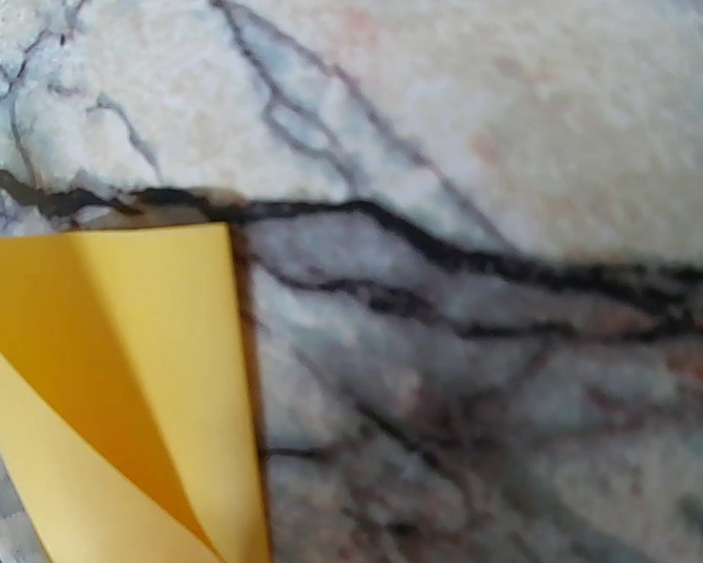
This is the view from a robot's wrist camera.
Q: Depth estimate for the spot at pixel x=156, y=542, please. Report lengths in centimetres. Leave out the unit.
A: 9.0
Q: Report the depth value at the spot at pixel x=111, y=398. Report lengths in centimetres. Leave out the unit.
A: 8.9
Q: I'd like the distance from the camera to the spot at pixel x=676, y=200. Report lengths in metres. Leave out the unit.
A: 0.047
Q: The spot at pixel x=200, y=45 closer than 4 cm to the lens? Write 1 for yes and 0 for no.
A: 0
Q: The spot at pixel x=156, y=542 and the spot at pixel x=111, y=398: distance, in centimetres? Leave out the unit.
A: 2.7
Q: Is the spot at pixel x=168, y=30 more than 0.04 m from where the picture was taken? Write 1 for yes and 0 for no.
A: 1
